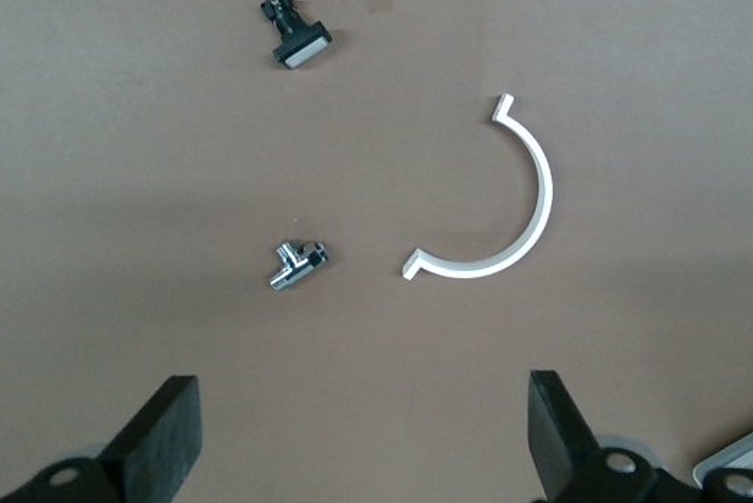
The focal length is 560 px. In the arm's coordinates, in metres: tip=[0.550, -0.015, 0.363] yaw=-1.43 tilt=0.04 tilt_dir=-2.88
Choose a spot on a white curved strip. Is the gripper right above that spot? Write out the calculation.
White curved strip: at (421, 261)
Going straight down, the gripper lands at: (389, 190)
Offset right in the image ≈ 0.028 m
Offset up in the image ≈ -0.066 m
Image right, in the arm's axes = (cos(yaw), sin(yaw)) = (cos(-1.43), sin(-1.43)) = (0.140, -0.990)
Image up, in the arm's axes = (-sin(yaw), cos(yaw)) = (0.990, 0.140)
Move = offset right * image right + offset up * image up = 0.028 * (0.140, -0.990) + (-0.066) * (0.990, 0.140) = (-0.061, -0.037) m
Target = tip + move = (0.550, -0.015) + (-0.061, -0.037) = (0.489, -0.052) m
Distance to move = sqrt((-0.061)^2 + (-0.037)^2) = 0.071 m
Lined up (within 0.02 m)? 0.071 >= 0.02, so no
